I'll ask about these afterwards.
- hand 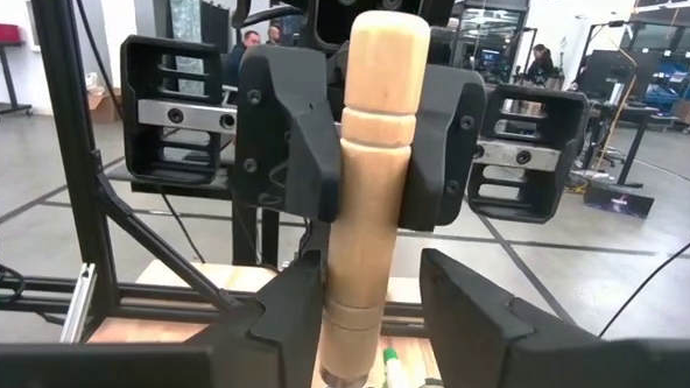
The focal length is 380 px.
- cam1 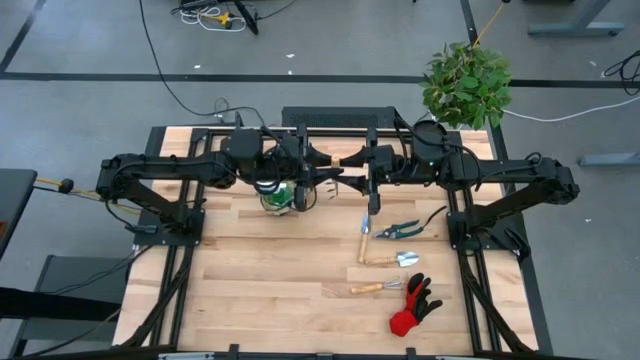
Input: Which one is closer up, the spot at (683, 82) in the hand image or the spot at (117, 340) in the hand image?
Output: the spot at (117, 340) in the hand image
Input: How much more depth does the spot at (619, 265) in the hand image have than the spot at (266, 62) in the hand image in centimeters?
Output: 274 cm
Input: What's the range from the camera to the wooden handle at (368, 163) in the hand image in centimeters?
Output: 9 cm
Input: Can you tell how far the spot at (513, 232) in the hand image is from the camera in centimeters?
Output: 325 cm
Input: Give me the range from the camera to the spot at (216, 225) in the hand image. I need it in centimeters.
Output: 279 cm
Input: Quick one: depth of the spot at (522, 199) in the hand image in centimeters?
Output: 18 cm
